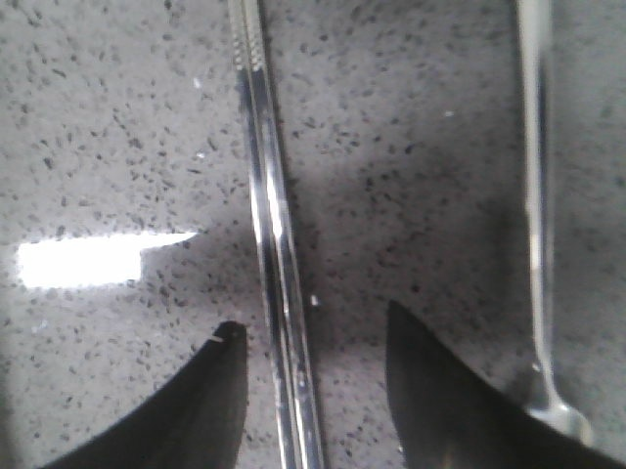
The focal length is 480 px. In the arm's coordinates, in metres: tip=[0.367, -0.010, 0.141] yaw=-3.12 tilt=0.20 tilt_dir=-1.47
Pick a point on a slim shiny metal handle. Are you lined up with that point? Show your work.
Slim shiny metal handle: pixel (296, 410)
Where the gripper would land: (322, 314)
Offset right in the image ≈ -0.009 m
Offset up in the image ≈ -0.031 m
Image right, in the arm's axes = (cos(yaw), sin(yaw)) = (cos(-3.12), sin(-3.12)) = (-1.000, -0.022)
Image up, in the arm's axes = (-sin(yaw), cos(yaw)) = (0.022, -1.000)
Move = offset right × image right + offset up × image up = -0.009 × (-1.000, -0.022) + (-0.031) × (0.022, -1.000) = (0.008, 0.031) m
Goal = tip + move = (0.367, -0.010) + (0.008, 0.031) = (0.375, 0.021) m
Distance to move = √(0.008² + 0.031²) = 0.032 m
Lined up (within 0.02 m)? 0.032 ≥ 0.02, so no
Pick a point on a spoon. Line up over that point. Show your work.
Spoon: pixel (546, 405)
Where the gripper would land: (322, 314)
Offset right in the image ≈ 0.069 m
Offset up in the image ≈ -0.033 m
Image right, in the arm's axes = (cos(yaw), sin(yaw)) = (cos(-3.12), sin(-3.12)) = (-1.000, -0.022)
Image up, in the arm's axes = (-sin(yaw), cos(yaw)) = (0.022, -1.000)
Move = offset right × image right + offset up × image up = 0.069 × (-1.000, -0.022) + (-0.033) × (0.022, -1.000) = (-0.070, 0.031) m
Goal = tip + move = (0.367, -0.010) + (-0.070, 0.031) = (0.297, 0.021) m
Distance to move = √((-0.070)² + 0.031²) = 0.077 m
Lined up before the move (within 0.02 m)? 0.077 ≥ 0.02, so no
